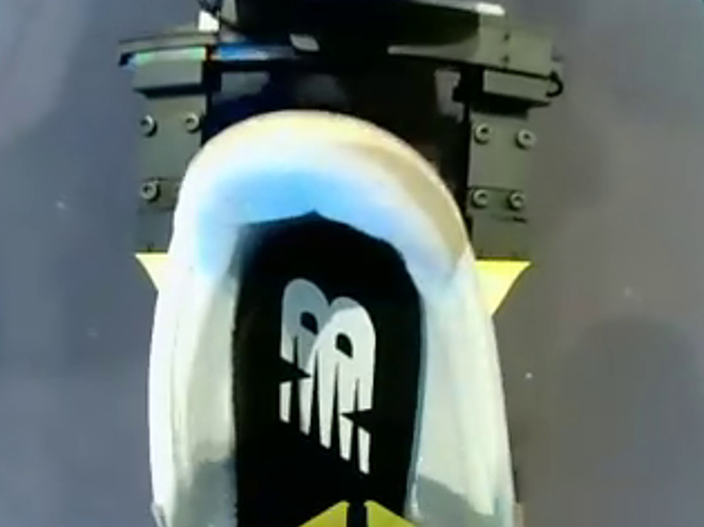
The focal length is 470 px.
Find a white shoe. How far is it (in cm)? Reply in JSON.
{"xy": [325, 374], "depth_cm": 14.2}
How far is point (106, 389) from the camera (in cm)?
18.6
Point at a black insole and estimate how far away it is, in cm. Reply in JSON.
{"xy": [331, 309], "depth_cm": 13.9}
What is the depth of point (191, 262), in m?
0.09
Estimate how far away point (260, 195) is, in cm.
7.6
